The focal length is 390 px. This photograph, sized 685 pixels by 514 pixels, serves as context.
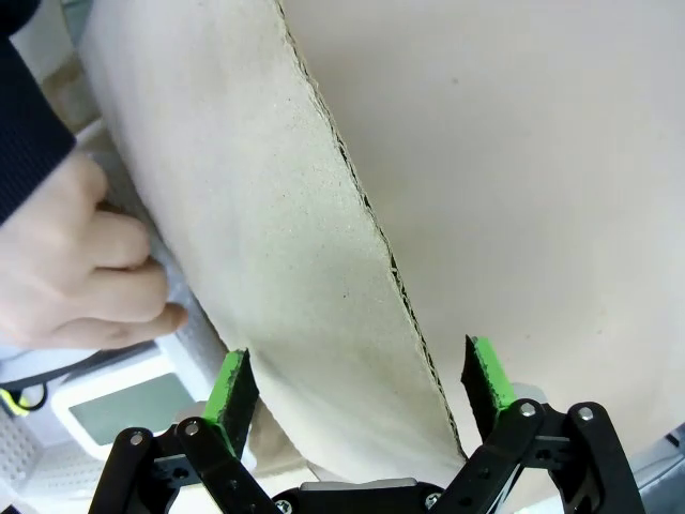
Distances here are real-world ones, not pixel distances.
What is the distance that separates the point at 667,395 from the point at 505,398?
441 millimetres

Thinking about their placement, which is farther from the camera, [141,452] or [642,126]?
[642,126]

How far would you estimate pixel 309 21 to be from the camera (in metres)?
0.215

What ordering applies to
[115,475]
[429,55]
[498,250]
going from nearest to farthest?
[115,475], [429,55], [498,250]

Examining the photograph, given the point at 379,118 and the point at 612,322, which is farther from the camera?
the point at 612,322

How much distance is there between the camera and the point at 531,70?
8.79 inches

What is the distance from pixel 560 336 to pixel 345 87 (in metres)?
0.266

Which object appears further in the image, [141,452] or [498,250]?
[498,250]

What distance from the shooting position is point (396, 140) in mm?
244

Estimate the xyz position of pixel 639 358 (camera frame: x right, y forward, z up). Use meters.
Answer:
(0.307, 0.313, -0.096)

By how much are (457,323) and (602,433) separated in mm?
215

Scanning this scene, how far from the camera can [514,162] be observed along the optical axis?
24.7 centimetres

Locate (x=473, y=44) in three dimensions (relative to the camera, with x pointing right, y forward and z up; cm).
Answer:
(8.6, 21.9, 14.6)

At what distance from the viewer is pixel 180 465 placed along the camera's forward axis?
9.1 cm

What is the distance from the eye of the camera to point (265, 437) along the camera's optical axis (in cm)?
24.2

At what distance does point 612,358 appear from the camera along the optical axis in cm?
31.1

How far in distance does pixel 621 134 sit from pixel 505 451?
27.8 cm

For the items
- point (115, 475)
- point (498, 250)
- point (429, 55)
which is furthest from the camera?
point (498, 250)

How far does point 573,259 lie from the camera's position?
0.273 meters

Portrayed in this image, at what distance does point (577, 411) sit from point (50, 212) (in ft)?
0.598

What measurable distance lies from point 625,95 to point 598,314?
18.8cm

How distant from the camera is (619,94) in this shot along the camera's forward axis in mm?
225

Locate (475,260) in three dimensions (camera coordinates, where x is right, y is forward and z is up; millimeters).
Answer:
(97, 274, 4)
